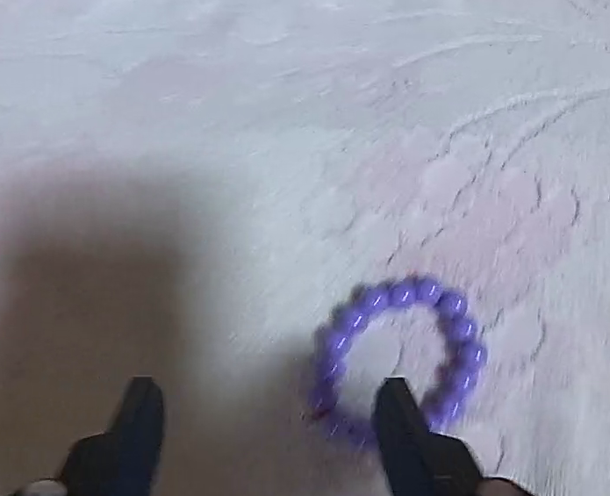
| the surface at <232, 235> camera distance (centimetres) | 19.0 |
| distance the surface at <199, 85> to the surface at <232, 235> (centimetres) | 8.4 |
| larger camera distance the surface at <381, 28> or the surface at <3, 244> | surface at <381, 28> |
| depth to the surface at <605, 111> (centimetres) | 22.1 |
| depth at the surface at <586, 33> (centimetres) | 25.6 |
